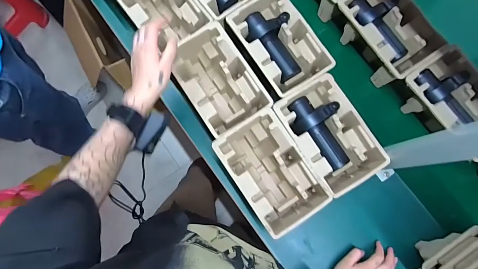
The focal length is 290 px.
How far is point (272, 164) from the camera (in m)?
0.564
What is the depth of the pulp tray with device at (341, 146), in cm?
63.8
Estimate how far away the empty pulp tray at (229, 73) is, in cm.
65.7
